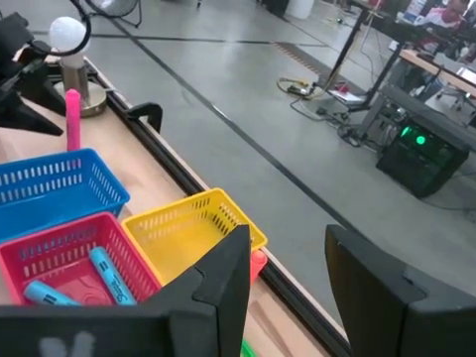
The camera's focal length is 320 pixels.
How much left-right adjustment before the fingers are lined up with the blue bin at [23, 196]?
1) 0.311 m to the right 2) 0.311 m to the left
2
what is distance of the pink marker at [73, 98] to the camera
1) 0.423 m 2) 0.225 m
1
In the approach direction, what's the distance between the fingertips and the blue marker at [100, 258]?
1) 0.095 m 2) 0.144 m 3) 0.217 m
3
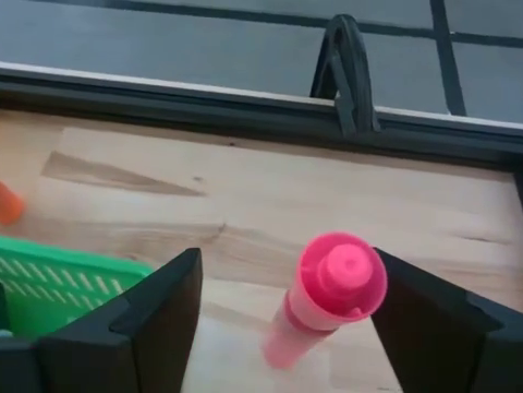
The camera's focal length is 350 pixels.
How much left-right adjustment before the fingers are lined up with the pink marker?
0.006 m to the right
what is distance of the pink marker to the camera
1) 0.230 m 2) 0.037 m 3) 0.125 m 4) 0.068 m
4
